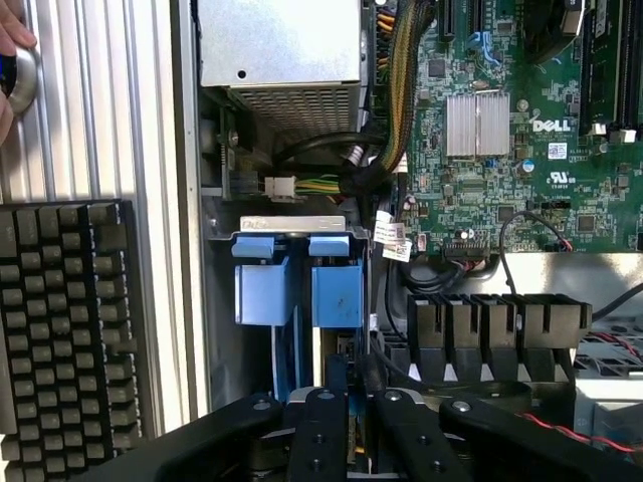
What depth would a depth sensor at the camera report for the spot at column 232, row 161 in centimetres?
The depth is 18.6 centimeters.
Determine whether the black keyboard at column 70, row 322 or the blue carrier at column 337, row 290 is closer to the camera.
Should be the blue carrier.
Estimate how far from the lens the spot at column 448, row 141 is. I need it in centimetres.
Maybe 28.6 centimeters.
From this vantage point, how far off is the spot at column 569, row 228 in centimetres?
The depth is 29.3 centimeters.
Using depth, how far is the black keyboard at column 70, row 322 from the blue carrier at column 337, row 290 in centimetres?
25.8 centimeters
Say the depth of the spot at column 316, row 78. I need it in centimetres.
About 15.2 centimeters.
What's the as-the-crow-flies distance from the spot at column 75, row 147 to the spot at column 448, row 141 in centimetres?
Roughly 30.8 centimeters.
